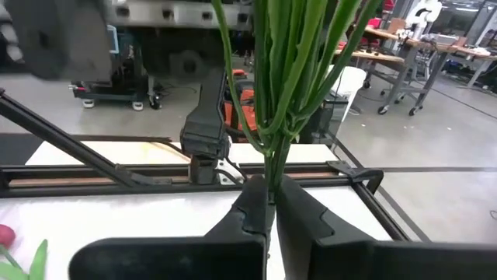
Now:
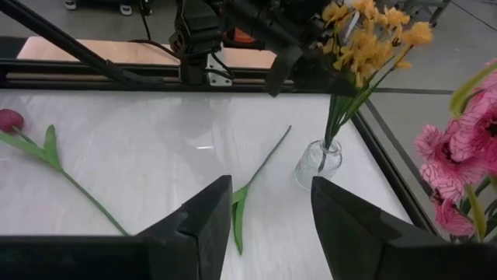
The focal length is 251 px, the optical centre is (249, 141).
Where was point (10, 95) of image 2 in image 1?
[8, 205]
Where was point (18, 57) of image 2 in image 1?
[27, 163]
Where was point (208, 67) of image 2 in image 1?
[218, 166]
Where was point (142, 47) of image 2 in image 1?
[152, 146]
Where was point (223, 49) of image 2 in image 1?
[232, 145]
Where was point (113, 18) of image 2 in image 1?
[126, 113]
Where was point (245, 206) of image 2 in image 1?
out of view
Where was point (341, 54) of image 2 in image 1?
moved
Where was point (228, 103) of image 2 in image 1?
hidden
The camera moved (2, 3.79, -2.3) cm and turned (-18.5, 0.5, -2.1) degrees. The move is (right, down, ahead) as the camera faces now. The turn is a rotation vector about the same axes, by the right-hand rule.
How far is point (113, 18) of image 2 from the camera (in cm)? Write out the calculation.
Same point in image 1: (126, 113)
Lens distortion: small
Without the rotation = (126, 113) rotated by (18.5, -0.5, 2.1) degrees = (114, 19)
Parallax in x = 114 - 113 = 1 px, too small to triangulate
Estimated depth ~ 216.6 cm
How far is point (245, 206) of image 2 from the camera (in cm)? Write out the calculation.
Same point in image 1: out of view, so can't triangulate
Estimated depth ~ 40.1 cm
